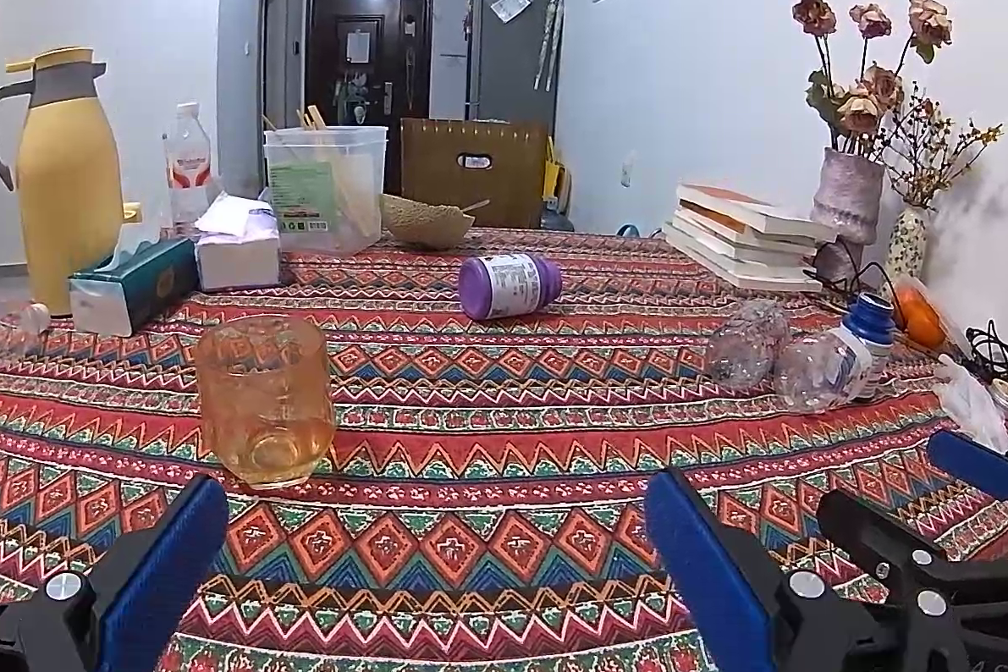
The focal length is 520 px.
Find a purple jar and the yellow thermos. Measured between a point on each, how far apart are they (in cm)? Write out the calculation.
Purple jar: pixel (509, 285), depth ≈ 50.1 cm
Yellow thermos: pixel (63, 177), depth ≈ 44.8 cm
Gap in the image plane ≈ 49.4 cm
Depth gap = 50.1 - 44.8 = 5.3 cm
Straight-line distance = √(gap in the image plane² + depth gap²) = √(49.4² + 5.3²) = 49.7 cm
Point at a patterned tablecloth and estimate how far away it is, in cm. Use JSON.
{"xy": [482, 549], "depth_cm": 25.8}
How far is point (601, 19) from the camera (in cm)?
213.6
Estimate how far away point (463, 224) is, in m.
0.714
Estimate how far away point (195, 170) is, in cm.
63.8
